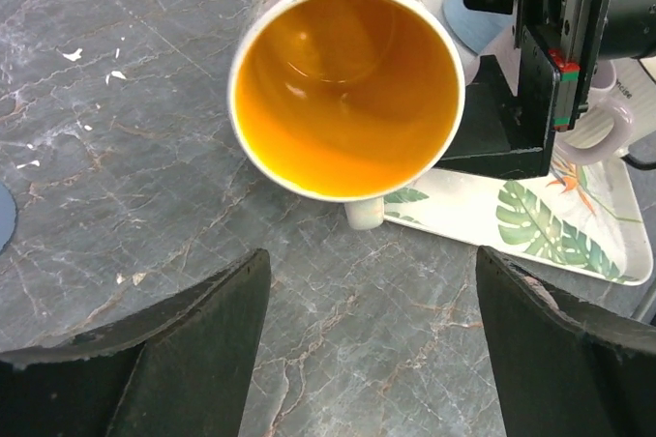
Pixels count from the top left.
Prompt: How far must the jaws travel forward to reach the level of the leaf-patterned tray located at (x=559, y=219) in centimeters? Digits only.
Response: 13.4

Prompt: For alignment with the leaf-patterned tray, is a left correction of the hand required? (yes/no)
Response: no

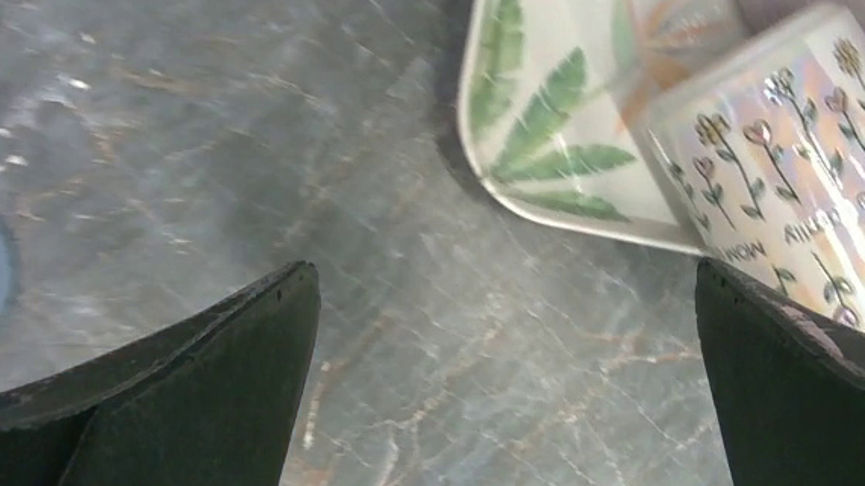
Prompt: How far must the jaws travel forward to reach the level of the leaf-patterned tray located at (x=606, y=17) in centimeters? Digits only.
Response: 15.7

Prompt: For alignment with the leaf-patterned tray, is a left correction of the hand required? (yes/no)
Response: no

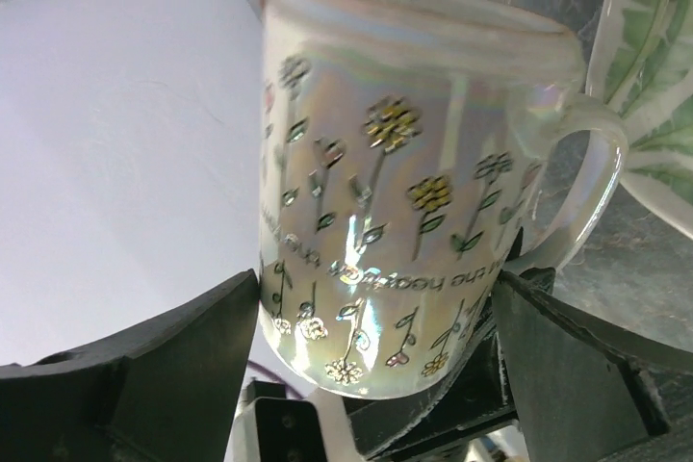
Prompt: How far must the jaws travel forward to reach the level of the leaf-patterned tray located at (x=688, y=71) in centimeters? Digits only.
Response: 4.6

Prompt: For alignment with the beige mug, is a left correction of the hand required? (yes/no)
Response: no

